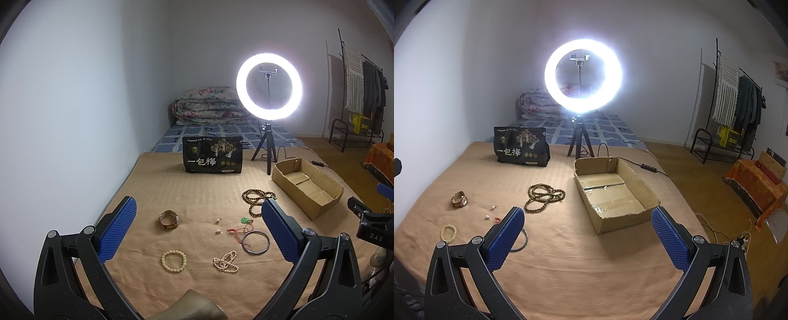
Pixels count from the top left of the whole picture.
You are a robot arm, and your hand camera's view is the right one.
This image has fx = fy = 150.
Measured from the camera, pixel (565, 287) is 20.8 centimeters away.
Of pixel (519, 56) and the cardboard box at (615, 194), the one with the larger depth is pixel (519, 56).
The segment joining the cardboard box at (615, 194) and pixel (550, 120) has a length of 101.8 centimeters.
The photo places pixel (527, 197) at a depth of 41.4 centimeters.
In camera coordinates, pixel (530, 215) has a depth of 35.5 centimeters.
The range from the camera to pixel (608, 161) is 53.8 centimeters.
